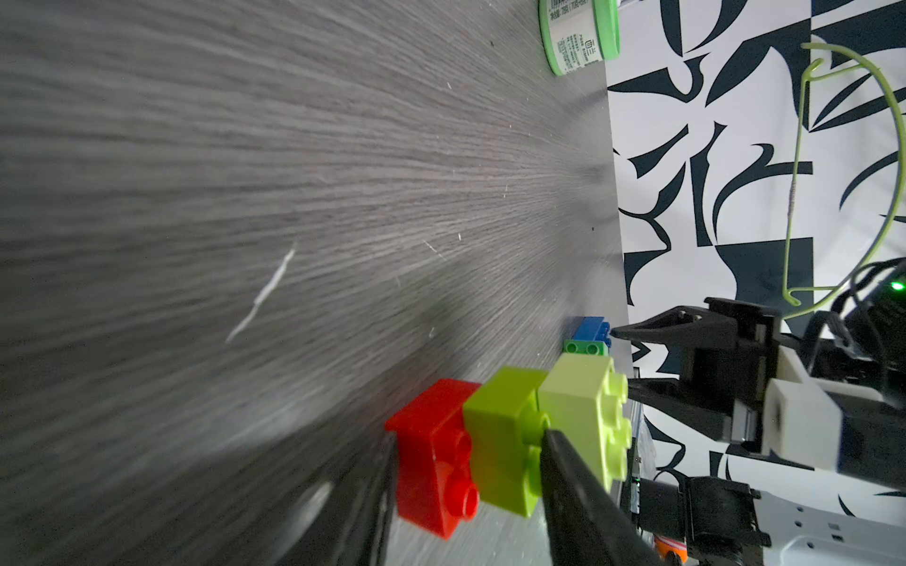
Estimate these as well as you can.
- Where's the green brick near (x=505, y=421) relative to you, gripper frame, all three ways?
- I can touch the green brick near (x=505, y=421) with my fingertips by moving 1.2 cm right, 1.6 cm up and 0.3 cm back.
